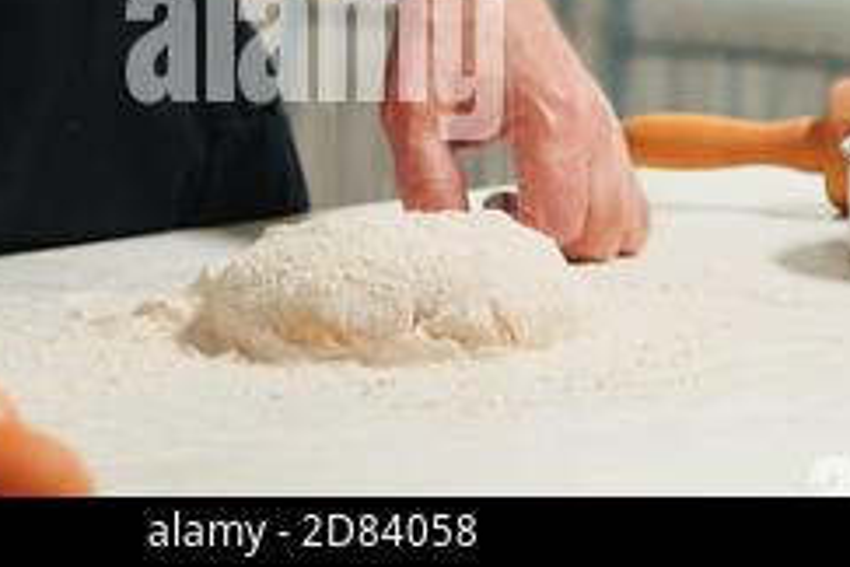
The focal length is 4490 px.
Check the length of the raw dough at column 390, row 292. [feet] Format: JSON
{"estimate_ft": 0.5}

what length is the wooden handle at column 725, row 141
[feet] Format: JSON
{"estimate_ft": 0.3}

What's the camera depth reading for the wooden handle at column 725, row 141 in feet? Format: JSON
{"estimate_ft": 7.4}

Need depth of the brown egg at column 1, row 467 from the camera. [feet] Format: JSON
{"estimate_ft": 5.0}

